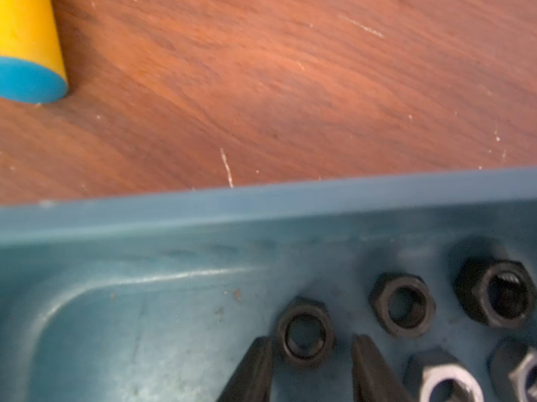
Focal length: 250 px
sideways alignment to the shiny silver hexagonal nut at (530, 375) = right 9 centimeters
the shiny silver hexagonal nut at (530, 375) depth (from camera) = 10 centimeters
